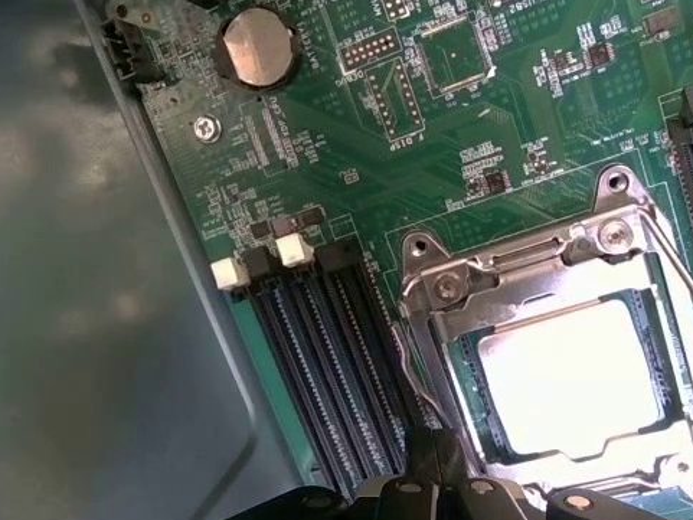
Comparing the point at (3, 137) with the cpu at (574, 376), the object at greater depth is the cpu at (574, 376).
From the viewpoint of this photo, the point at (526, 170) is 152 millimetres away.
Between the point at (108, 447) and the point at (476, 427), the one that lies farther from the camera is the point at (476, 427).
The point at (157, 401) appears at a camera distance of 144 millimetres.
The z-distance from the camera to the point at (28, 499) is 104 millimetres.
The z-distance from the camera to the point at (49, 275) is 126 millimetres.
